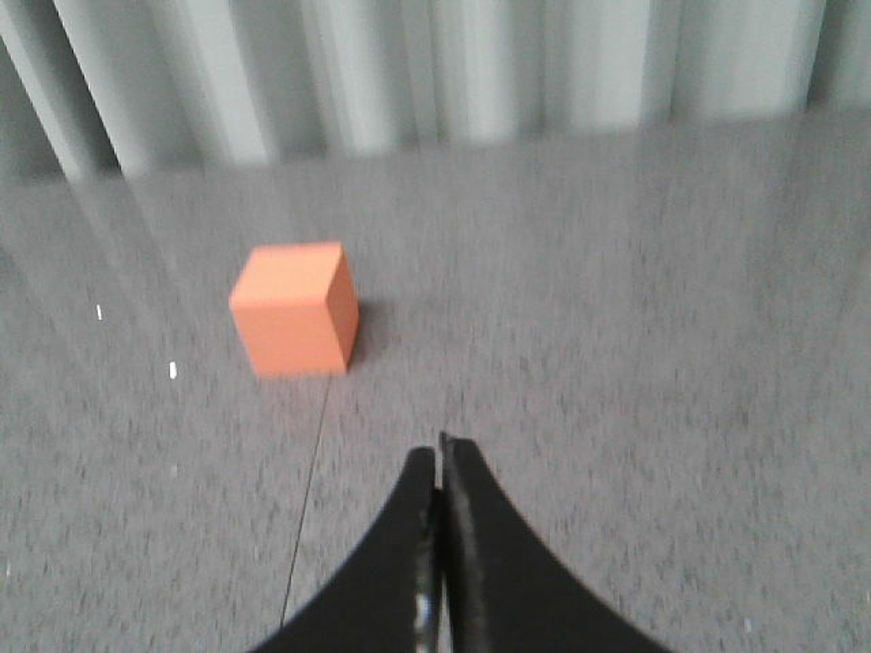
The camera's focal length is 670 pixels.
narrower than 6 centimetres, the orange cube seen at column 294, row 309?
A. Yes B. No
B. No

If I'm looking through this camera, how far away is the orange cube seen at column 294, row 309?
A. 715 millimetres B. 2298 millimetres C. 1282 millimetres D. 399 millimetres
D. 399 millimetres

